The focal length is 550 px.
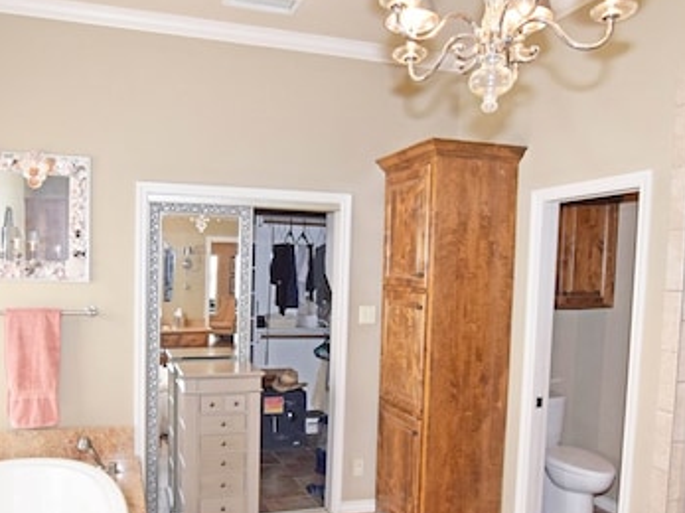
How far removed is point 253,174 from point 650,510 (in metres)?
2.53

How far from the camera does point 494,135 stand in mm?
3444

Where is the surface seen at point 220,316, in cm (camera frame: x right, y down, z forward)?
(-77, 38, 328)

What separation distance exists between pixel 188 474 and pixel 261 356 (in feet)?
4.58

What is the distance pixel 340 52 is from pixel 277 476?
115 inches

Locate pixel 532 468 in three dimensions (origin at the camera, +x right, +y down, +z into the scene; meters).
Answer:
(1.01, 1.17, 3.09)

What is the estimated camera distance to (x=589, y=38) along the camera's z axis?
9.58 ft

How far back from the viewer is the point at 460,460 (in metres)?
3.14

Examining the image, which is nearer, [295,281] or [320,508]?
[320,508]

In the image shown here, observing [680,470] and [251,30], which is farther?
[251,30]

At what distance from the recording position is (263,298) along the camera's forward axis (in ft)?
12.9

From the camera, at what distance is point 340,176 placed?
3.47 meters

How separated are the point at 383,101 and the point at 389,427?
2036 mm

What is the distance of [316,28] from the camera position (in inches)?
128

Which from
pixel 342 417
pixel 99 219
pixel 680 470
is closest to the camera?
pixel 680 470

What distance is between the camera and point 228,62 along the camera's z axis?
3203 mm

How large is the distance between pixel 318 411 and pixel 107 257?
2222mm

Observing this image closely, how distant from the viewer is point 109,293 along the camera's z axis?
2903 mm

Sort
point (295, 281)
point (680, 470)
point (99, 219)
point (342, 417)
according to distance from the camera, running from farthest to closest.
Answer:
point (295, 281) → point (342, 417) → point (99, 219) → point (680, 470)

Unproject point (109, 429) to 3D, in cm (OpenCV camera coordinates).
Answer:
(-132, 97, 286)

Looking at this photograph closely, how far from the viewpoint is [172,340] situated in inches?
124

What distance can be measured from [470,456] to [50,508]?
7.45ft

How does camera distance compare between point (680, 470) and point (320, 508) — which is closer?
point (680, 470)
